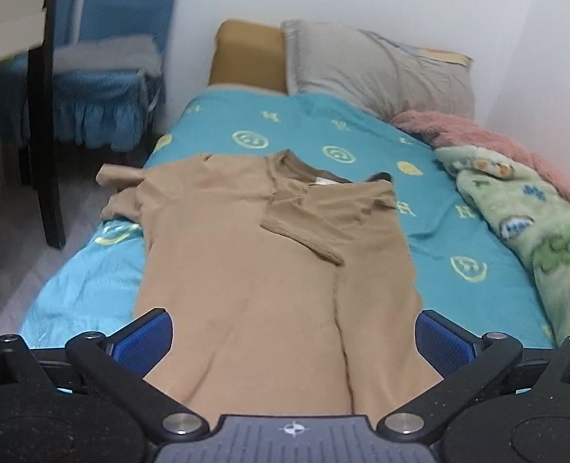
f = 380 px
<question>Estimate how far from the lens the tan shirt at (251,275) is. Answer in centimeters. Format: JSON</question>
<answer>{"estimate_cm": 45.6}</answer>
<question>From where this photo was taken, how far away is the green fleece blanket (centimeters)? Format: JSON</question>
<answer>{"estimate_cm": 58.6}</answer>
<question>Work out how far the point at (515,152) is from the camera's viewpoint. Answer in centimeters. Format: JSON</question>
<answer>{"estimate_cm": 86.6}</answer>
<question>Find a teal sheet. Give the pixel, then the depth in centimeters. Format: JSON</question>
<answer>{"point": [342, 132], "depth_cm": 96.8}</answer>
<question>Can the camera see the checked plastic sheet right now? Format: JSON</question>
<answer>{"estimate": false}</answer>
